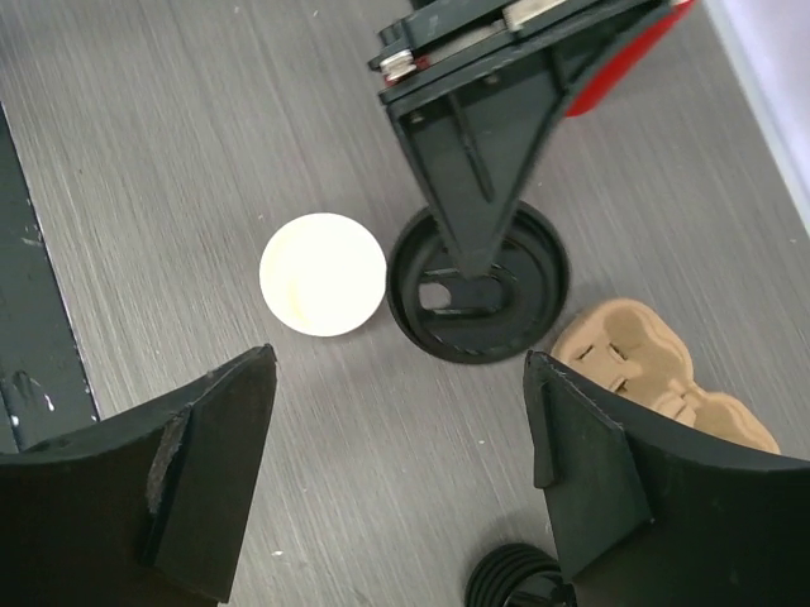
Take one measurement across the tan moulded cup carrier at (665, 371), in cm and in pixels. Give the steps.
Real span ≈ 19.5 cm
Endpoints: (578, 317), (774, 438)
Apparent span = √((774 − 578)² + (438 − 317)²) = 230 px
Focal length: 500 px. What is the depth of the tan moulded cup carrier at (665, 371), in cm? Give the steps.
Depth = focal length × real span ÷ apparent span = 500 × 19.5 ÷ 230 = 42.4 cm
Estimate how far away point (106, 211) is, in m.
0.422
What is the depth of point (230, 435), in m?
0.112
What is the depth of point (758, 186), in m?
0.520
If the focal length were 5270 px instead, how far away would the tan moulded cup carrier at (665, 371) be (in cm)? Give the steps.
Depth = focal length × real span ÷ apparent span = 5270 × 19.5 ÷ 230 = 446.8 cm
